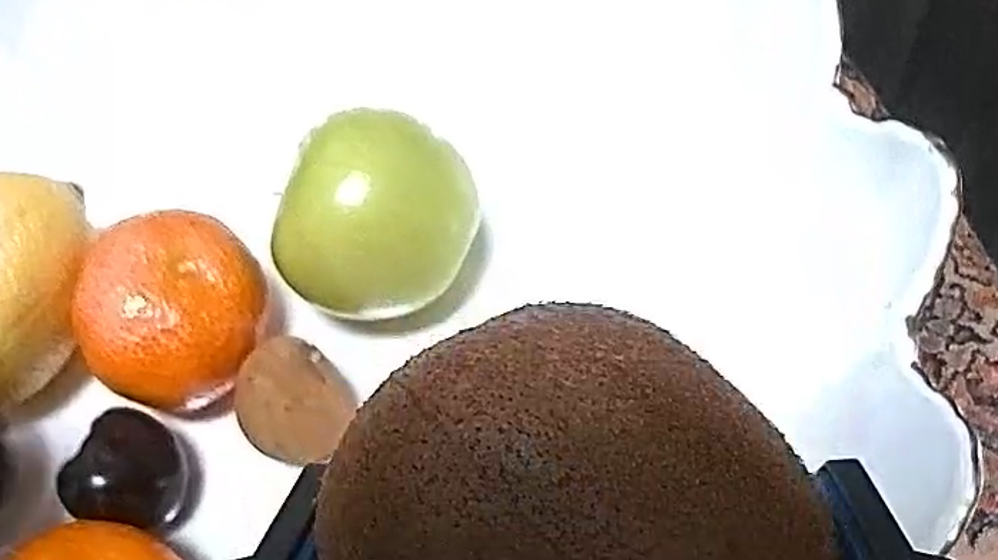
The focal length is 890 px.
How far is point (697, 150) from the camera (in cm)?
21.0
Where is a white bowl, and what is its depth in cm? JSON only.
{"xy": [667, 153], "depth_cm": 21.6}
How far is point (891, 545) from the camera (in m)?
0.091
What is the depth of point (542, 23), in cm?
23.6
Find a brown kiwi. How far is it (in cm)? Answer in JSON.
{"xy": [579, 553], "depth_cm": 8.0}
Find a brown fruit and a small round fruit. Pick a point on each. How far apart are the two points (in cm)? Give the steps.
Brown fruit: pixel (293, 405), depth ≈ 17.6 cm
Small round fruit: pixel (381, 205), depth ≈ 17.9 cm
Gap across the image ≈ 4.6 cm
Depth gap = 17.9 - 17.6 = 0.3 cm
Straight-line distance = √(gap across the image² + depth gap²) = √(4.6² + 0.3²) = 4.6 cm
